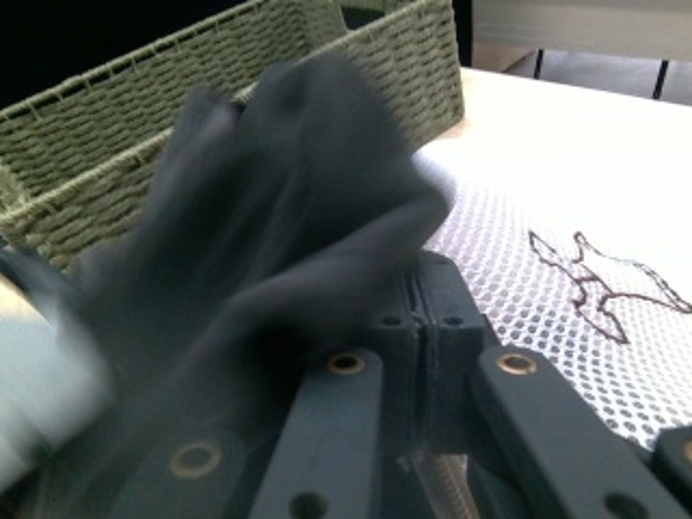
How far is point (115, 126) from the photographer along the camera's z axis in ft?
1.657

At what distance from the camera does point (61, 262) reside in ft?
0.955

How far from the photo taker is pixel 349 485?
0.048 m

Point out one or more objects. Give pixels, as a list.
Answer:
- black cloth [271, 217]

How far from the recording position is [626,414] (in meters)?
0.208

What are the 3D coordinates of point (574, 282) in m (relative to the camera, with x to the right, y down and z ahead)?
(0.134, 0.013, 0.271)

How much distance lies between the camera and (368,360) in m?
0.072

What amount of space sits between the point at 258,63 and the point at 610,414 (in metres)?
0.518

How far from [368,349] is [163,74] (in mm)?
525

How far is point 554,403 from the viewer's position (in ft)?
0.197

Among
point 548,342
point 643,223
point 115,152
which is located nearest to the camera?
point 548,342

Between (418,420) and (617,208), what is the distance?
285 millimetres

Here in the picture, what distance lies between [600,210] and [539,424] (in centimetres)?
29.5

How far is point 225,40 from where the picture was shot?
1.756 feet

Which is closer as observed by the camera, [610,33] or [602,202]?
[602,202]

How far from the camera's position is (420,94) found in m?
0.406

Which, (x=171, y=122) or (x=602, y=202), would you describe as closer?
(x=602, y=202)

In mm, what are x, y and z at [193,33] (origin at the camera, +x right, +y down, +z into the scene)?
(-166, -248, 517)
